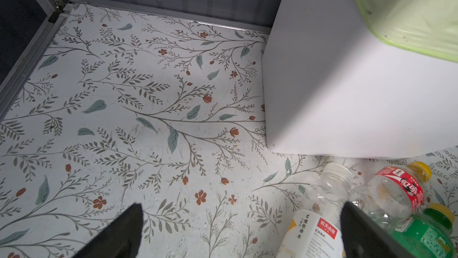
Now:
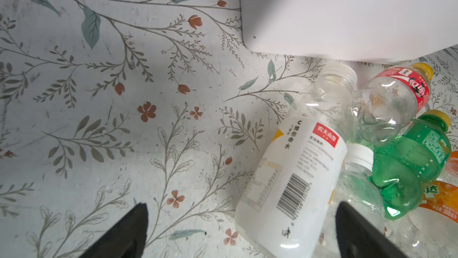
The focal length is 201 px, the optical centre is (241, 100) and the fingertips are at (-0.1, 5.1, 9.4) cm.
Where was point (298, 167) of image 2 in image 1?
[307, 255]
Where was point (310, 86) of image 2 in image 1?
[320, 180]
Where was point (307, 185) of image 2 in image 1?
out of view
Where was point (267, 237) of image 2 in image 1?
out of view
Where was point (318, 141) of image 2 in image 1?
[321, 234]
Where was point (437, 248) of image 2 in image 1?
out of view
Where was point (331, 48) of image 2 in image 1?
[334, 150]
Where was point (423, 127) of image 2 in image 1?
[421, 224]
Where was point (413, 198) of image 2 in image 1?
out of view
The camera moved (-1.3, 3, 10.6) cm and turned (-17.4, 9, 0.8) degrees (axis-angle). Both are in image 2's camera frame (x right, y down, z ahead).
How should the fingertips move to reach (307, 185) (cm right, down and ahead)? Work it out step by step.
Same point in image 1: out of view, so can't triangulate
Depth by eye ≈ 15.2 cm
Right of the camera ≈ 5.1 cm
Down from the camera ≈ 6.0 cm
Offset = (right, down, depth) - fingertips = (5.1, 6.0, 15.2) - (-0.1, 5.1, 9.4) = (5.2, 0.9, 5.8) cm
Between the fingers? no
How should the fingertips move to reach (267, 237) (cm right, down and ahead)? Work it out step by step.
Same point in image 1: out of view, so can't triangulate
Depth by eye ≈ 14.0 cm
Right of the camera ≈ 1.9 cm
Down from the camera ≈ 8.9 cm
Offset = (right, down, depth) - fingertips = (1.9, 8.9, 14.0) - (-0.1, 5.1, 9.4) = (2.0, 3.8, 4.6) cm
Between the fingers? no
